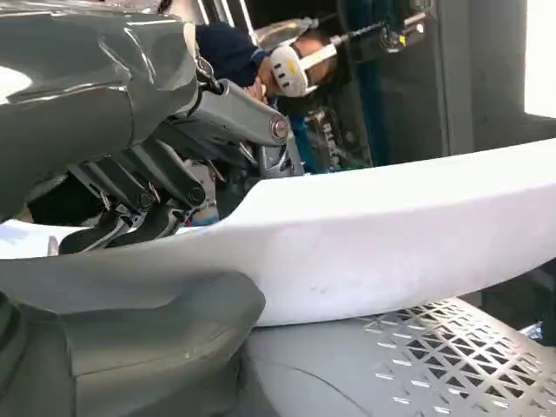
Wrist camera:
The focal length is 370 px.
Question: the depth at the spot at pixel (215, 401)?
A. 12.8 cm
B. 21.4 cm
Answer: A

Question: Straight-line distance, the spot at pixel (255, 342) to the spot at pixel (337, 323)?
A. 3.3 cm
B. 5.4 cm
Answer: A

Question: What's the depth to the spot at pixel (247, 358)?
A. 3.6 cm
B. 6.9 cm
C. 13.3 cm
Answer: C

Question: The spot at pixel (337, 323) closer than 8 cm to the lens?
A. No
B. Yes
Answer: A

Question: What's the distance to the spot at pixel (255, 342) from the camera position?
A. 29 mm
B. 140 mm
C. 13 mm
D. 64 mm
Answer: B

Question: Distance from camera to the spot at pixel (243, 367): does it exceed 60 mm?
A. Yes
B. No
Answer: A

